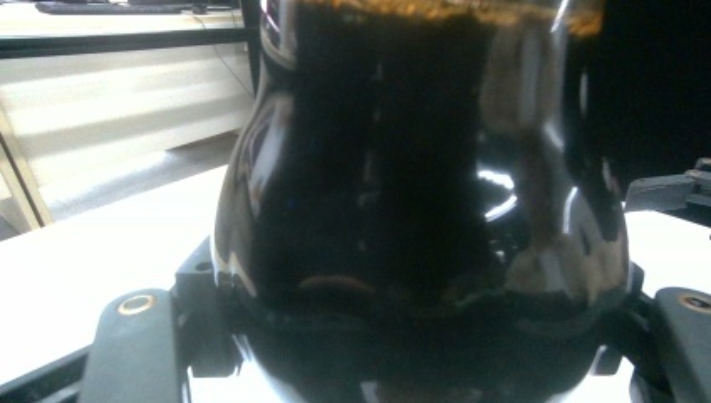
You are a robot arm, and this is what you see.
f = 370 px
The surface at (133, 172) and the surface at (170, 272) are 1.367 m apart.
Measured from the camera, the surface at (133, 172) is 1.427 m away.
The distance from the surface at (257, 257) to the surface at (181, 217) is 0.322 m.
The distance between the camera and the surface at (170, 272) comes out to 0.286 m.
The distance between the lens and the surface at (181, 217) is 0.351 m.
